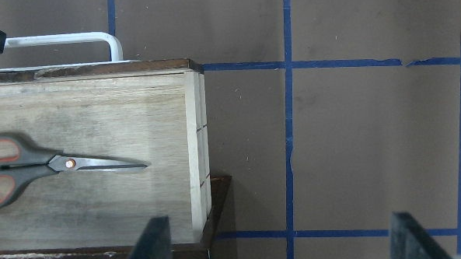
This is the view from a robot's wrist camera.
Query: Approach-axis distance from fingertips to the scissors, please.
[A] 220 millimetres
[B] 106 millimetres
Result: A
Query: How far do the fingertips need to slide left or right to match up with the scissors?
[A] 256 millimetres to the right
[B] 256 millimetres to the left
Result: B
